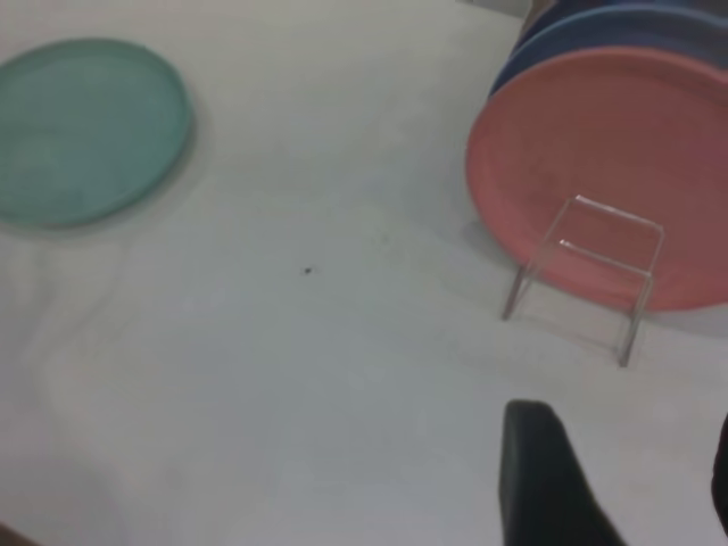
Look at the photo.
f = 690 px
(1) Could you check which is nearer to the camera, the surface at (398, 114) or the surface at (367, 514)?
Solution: the surface at (367, 514)
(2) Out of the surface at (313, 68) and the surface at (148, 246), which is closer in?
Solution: the surface at (148, 246)
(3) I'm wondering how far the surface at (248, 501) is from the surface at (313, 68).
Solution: approximately 40 centimeters
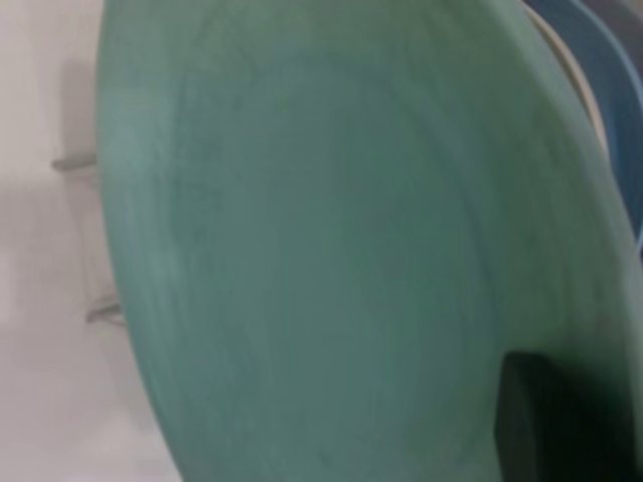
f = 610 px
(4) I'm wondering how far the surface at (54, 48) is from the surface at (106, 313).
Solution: approximately 15 centimeters
